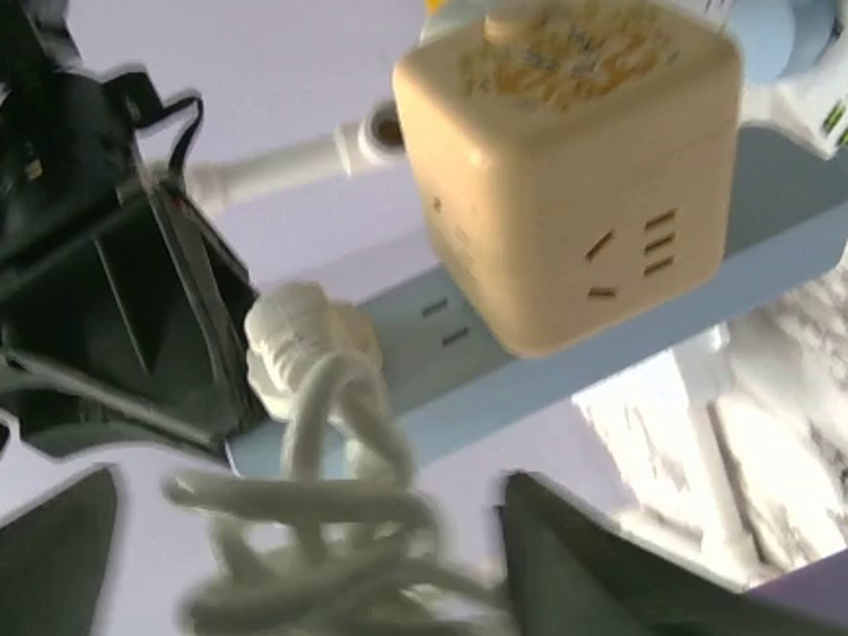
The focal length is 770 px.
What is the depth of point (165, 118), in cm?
32.7
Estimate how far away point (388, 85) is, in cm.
84.0
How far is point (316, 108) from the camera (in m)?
0.84
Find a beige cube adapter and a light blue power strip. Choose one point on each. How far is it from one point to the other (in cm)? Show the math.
Beige cube adapter: at (570, 122), depth: about 14.0 cm
Light blue power strip: at (457, 388), depth: about 18.4 cm
Offset across the image: about 5.1 cm
Depth offset = 18.4 - 14.0 = 4.4 cm
Distance = sqrt(offset across the image^2 + depth offset^2) = sqrt(5.1^2 + 4.4^2) = 6.7 cm
